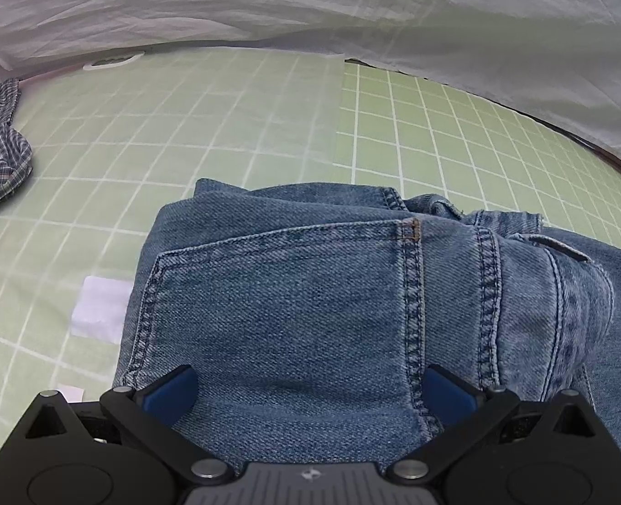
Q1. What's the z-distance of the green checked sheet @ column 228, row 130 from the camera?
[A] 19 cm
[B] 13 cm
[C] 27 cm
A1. C

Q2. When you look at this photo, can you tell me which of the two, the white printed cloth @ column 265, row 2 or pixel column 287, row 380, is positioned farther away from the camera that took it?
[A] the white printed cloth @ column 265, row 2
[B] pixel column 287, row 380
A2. A

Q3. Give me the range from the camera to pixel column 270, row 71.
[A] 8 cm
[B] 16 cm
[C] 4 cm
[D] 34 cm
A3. D

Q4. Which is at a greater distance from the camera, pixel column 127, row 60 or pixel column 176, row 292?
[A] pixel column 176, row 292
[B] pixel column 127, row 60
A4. B

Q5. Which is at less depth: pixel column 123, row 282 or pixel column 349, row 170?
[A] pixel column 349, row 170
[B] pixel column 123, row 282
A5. B

